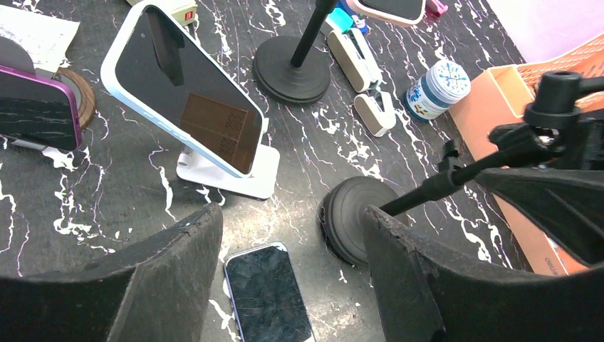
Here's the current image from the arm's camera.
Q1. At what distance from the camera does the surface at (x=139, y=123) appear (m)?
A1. 0.347 m

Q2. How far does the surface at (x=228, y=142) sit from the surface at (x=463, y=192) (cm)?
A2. 37.4 cm

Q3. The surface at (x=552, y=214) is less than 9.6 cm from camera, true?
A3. No

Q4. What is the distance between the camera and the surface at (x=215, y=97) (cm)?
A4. 25.7 cm

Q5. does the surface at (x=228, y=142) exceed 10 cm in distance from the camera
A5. Yes

